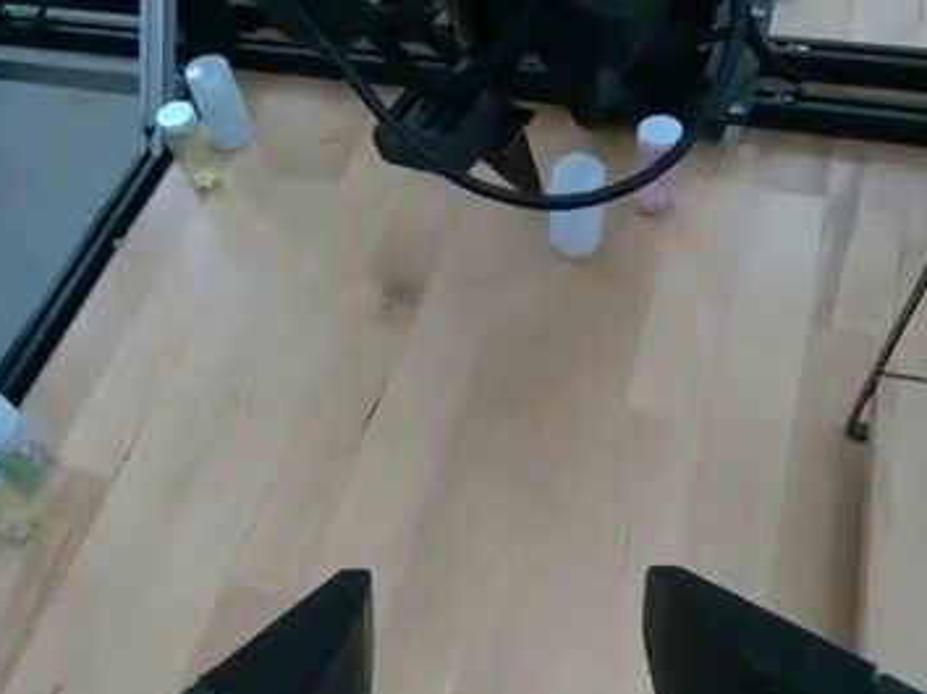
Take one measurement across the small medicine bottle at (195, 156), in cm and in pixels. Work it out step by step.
Physical span: about 6.6 cm
Endpoints: (168, 103), (212, 187)
Apparent span = sqrt((212 - 168)^2 + (187 - 103)^2) = 95 px
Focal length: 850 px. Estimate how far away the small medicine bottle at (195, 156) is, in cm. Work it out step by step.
Depth = focal length * physical span / apparent span = 850 * 6.6 / 95 = 59.1 cm
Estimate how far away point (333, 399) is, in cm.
52.9
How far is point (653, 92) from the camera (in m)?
0.59
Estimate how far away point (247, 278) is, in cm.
58.9
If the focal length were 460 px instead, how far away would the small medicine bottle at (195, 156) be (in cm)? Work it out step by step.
Depth = focal length * physical span / apparent span = 460 * 6.6 / 95 = 32.0 cm
